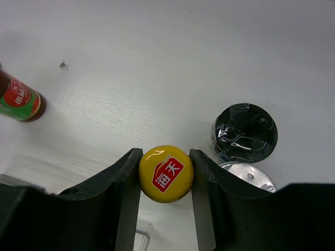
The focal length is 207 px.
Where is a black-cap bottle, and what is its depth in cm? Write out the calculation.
Pixel: (245, 132)
Edges: (211, 131), (277, 134)
Span in pixels = √((277 - 211)² + (134 - 131)²) = 66 px
Physical span ≈ 6.3 cm
Depth = focal length · physical span / span in pixels = 207 · 6.3 / 66 = 19.8 cm
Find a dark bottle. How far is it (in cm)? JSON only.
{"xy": [166, 174], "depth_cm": 11.4}
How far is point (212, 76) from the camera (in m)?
0.334
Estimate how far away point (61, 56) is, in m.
0.348
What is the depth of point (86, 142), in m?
0.311
